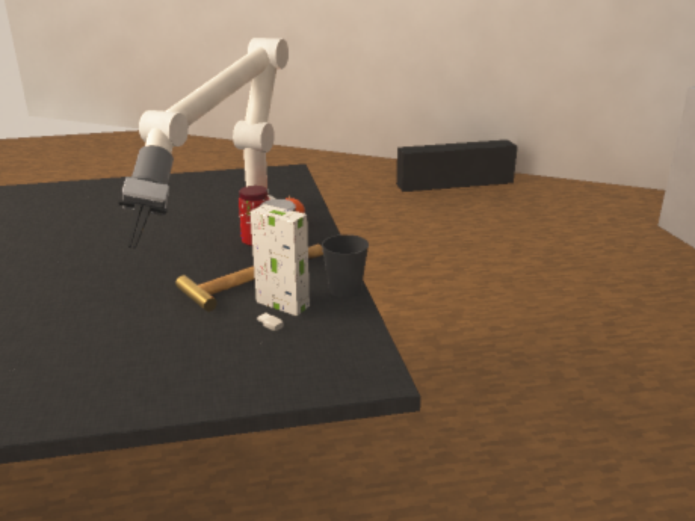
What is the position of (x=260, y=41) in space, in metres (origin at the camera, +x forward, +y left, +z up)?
(1.452, 0.199, 0.499)

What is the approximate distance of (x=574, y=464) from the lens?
6.575 ft

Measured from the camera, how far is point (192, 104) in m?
1.299

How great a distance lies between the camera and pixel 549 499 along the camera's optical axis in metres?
1.881

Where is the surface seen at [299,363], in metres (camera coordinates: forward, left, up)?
(1.010, 0.075, -0.160)

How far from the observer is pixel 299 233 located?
1080mm

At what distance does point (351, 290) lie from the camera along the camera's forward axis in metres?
1.187

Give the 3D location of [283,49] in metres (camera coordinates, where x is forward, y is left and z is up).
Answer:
(1.464, 0.148, 0.485)

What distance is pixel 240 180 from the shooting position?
5.833ft

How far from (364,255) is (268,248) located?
6.98 inches

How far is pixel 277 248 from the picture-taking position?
3.600ft

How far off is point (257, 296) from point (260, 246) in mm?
105

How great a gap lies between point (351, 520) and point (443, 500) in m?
0.272

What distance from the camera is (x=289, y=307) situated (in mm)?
1137

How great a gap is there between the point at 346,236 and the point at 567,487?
117.9cm

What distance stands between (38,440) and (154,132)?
62.8cm

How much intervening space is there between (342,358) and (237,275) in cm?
30.9

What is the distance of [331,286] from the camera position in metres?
1.193
